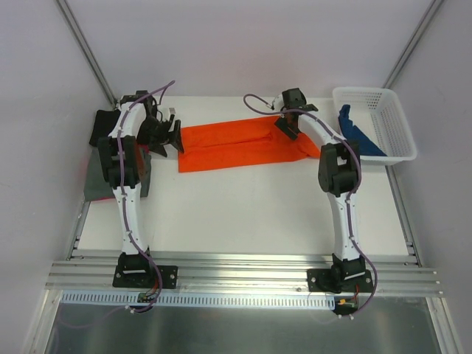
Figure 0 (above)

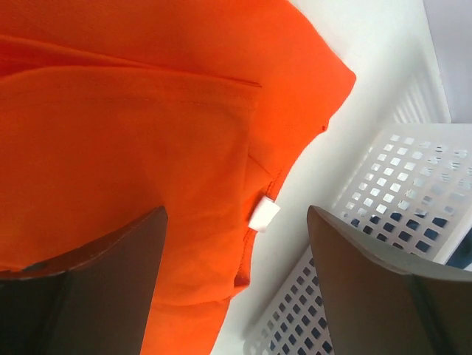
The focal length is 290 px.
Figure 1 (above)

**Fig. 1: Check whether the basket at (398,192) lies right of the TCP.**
Yes

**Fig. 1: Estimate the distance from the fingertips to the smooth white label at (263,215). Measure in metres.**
approx 0.077m

